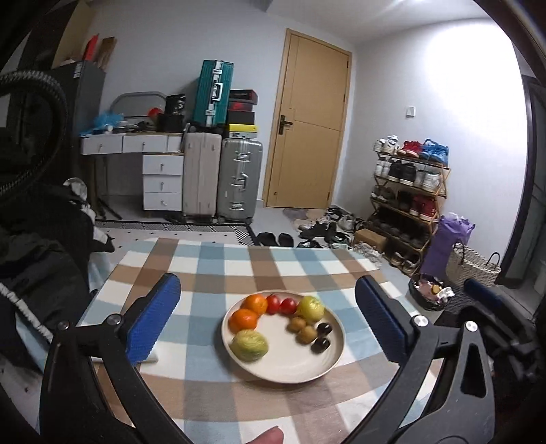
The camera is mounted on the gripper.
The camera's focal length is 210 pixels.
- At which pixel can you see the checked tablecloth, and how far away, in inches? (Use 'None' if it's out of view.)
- <205, 270>, 20 inches
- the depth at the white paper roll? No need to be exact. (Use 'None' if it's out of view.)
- None
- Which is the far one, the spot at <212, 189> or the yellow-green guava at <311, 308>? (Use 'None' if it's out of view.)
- The spot at <212, 189>
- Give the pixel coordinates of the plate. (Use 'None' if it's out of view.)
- <293, 374>
